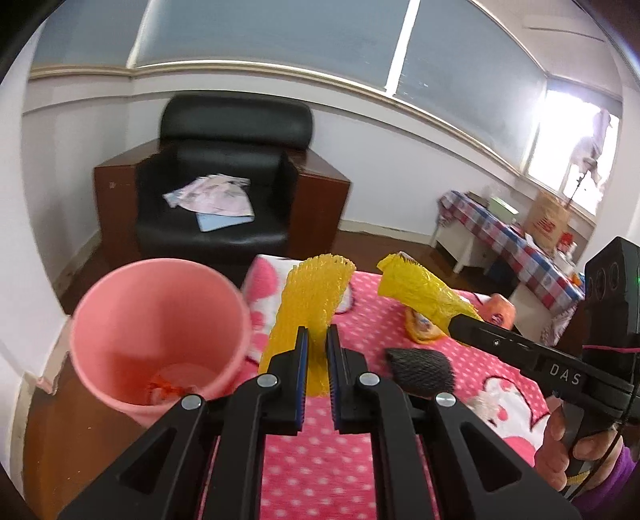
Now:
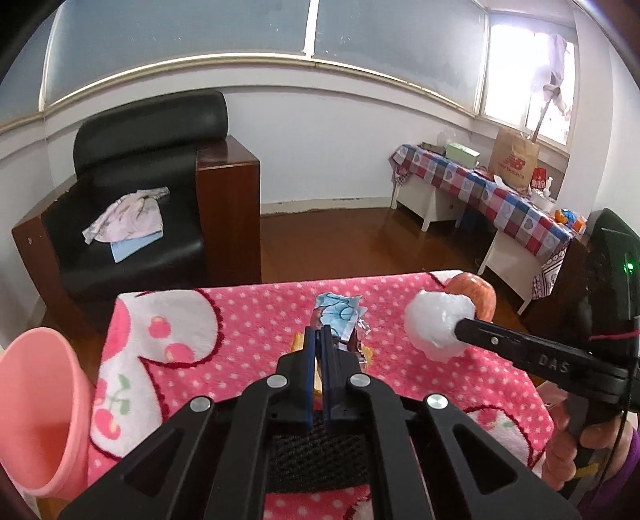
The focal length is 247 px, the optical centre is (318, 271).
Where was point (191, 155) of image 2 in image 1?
[275, 156]
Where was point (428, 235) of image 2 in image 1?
[458, 276]
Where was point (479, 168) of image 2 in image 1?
[514, 224]
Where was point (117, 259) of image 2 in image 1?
[204, 228]
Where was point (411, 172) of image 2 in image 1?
[455, 217]
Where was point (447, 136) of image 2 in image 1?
[492, 190]
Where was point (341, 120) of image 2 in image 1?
[404, 157]
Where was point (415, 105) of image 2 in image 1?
[470, 156]
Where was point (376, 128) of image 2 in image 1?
[432, 171]
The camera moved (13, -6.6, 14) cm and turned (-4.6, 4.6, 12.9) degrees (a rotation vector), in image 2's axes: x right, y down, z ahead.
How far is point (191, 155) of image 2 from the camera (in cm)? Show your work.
In image 1: (275, 156)
Lens distortion: too large to triangulate
Depth by eye ~ 88.5 cm
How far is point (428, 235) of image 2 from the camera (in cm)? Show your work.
In image 1: (458, 276)
Lens distortion: too large to triangulate
Depth by eye ~ 159.6 cm
